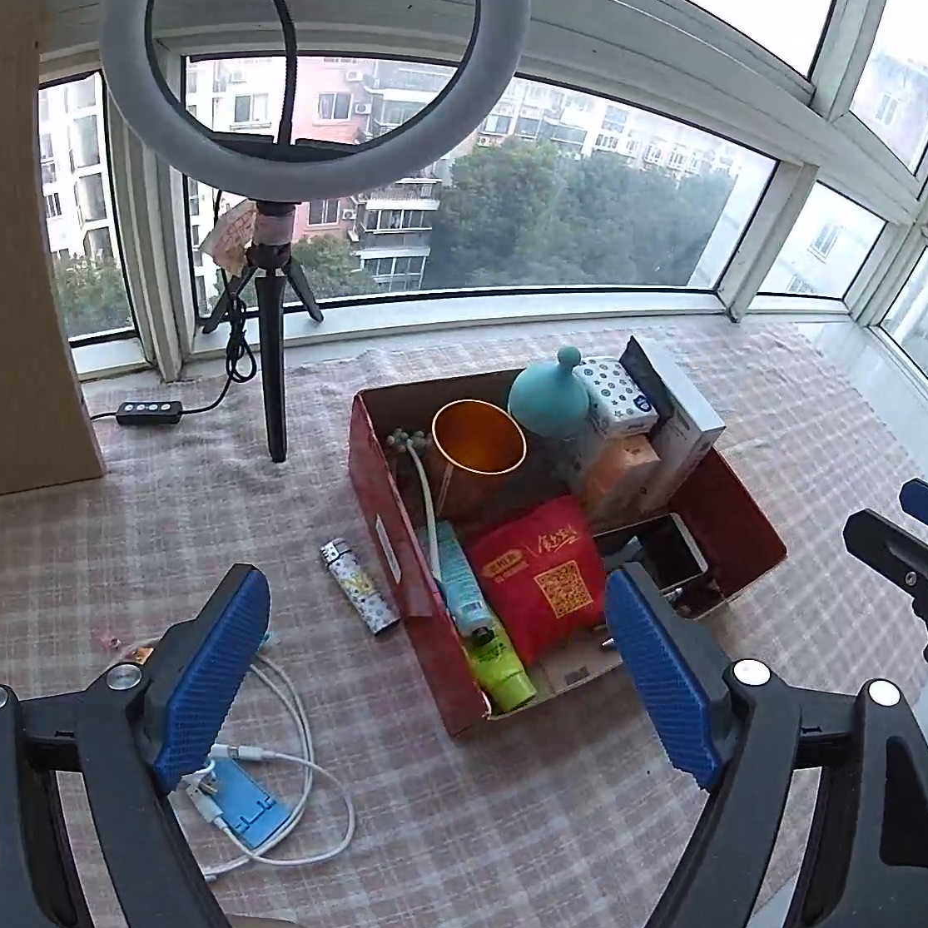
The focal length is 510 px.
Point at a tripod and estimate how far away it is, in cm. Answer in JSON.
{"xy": [271, 261], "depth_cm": 36.3}
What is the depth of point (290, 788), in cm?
26.2
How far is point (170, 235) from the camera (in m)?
0.38
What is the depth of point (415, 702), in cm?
32.1
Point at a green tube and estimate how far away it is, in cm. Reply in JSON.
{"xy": [493, 663], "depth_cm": 32.7}
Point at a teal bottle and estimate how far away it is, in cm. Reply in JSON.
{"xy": [549, 400], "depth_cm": 38.1}
